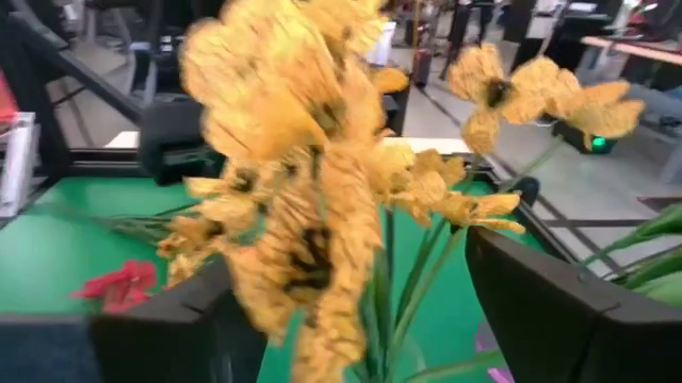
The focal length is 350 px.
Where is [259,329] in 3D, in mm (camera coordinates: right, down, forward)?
(-19, 33, 80)

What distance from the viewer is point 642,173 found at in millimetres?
2549

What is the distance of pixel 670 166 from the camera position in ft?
7.989

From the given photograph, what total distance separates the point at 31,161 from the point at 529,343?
2.074 feet

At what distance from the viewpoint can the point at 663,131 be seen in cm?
265.9

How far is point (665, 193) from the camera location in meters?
2.323

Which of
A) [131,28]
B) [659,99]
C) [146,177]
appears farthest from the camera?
[659,99]

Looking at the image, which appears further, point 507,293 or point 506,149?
point 506,149

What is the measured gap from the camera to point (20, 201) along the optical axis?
1.530 ft

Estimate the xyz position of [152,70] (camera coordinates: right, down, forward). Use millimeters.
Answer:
(-1023, -650, 1873)

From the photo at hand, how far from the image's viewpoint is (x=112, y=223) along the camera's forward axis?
1.457ft

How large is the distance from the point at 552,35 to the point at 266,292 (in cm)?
406.8

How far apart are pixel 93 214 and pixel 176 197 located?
0.107 m

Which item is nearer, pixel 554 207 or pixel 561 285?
pixel 561 285

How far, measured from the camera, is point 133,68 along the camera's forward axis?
1.888 m

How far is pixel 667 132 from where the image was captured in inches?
103.42

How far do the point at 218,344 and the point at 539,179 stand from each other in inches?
108.16
